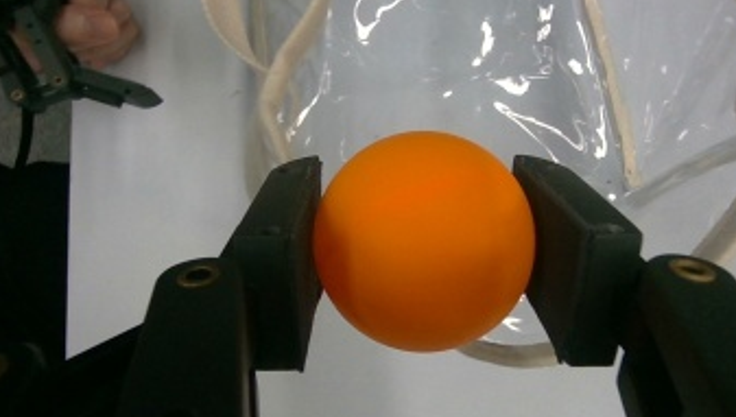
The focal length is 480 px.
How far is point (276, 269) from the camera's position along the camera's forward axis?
7.8 cm

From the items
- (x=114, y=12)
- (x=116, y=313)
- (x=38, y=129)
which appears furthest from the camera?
(x=38, y=129)

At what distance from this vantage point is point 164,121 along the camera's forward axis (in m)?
0.362

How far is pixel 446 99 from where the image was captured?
0.338 meters

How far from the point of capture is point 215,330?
0.063 meters

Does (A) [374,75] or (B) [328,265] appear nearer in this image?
(B) [328,265]

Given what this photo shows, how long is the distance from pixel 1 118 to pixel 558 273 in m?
1.462

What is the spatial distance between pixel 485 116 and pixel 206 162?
20.6 cm

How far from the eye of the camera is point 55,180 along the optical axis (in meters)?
0.485

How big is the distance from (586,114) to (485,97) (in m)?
0.070

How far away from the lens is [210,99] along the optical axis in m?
0.360

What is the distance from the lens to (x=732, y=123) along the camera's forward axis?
1.021ft

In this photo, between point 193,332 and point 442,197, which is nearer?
point 193,332

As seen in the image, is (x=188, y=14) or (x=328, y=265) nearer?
(x=328, y=265)

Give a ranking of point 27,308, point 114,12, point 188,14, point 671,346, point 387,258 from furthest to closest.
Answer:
point 27,308
point 188,14
point 114,12
point 387,258
point 671,346

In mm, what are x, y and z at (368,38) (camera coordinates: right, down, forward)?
(0, -127, 352)

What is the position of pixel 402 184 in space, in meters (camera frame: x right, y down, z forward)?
(0.007, -0.005, 0.090)

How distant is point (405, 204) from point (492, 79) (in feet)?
0.907

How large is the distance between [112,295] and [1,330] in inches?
7.15

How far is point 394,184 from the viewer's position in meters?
0.090

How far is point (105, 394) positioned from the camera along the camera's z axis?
68 mm

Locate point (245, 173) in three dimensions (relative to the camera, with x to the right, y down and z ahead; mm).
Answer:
(-89, -26, 348)

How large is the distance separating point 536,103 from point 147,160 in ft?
0.942
